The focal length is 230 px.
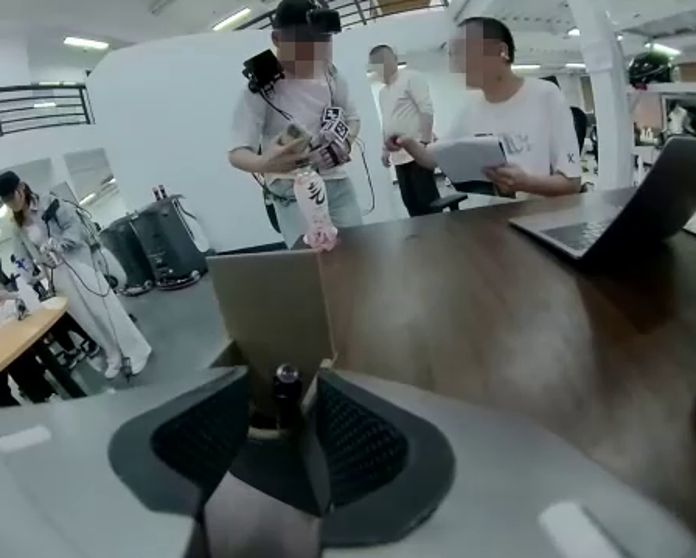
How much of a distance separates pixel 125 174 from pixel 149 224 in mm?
1449

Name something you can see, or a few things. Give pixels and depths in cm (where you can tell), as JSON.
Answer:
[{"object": "tan box", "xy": [271, 305], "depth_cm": 13.0}, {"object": "pen", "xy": [286, 381]}]

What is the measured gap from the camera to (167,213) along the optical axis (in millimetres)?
2132

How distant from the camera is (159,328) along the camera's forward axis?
1.748 meters

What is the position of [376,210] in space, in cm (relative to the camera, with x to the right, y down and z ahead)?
(32.5, -73.1, 251.2)

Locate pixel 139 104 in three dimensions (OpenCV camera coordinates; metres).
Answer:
(-2.712, -2.374, 1.847)

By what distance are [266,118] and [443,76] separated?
4661 millimetres

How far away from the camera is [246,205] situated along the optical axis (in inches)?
105.48

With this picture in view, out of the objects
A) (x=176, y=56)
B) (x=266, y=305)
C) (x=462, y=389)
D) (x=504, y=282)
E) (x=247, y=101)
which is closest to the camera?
(x=266, y=305)

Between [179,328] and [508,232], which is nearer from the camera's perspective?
[508,232]

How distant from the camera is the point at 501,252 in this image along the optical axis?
1.260ft

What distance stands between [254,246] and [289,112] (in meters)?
2.529

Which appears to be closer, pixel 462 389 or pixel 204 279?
pixel 462 389

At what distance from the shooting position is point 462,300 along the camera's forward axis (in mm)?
307

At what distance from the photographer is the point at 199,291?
2338mm

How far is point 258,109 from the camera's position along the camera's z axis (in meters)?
0.669

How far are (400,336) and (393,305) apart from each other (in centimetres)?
5.9

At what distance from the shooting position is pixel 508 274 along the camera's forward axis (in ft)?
1.080
